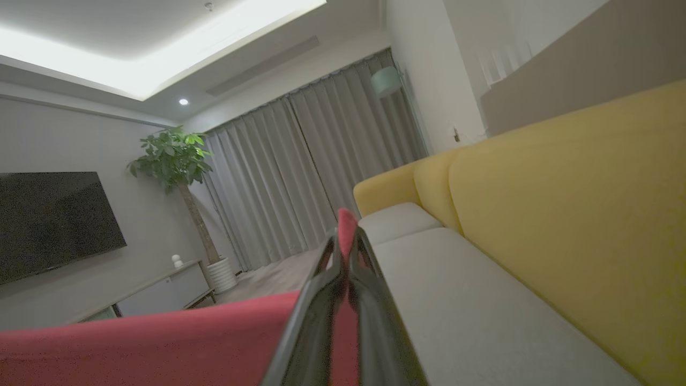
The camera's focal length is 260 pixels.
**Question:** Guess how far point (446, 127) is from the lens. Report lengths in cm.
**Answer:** Point (446, 127) sits about 206.6 cm away.

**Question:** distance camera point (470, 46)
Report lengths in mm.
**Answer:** That's 1337 mm.

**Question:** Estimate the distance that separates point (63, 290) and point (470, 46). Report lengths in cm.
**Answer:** Around 305.6 cm.

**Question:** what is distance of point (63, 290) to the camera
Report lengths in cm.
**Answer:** That's 180.0 cm.

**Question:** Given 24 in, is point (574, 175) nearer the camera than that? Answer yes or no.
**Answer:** yes

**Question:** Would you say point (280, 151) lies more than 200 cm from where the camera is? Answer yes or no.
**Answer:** yes

